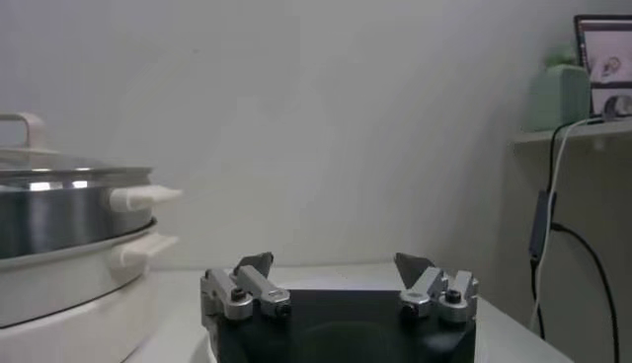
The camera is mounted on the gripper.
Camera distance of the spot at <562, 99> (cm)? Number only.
69.4
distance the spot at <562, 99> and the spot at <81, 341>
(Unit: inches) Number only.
35.9
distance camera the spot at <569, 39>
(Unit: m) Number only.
0.790
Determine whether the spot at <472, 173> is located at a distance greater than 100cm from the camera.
No.
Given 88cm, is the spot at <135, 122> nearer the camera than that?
Yes.
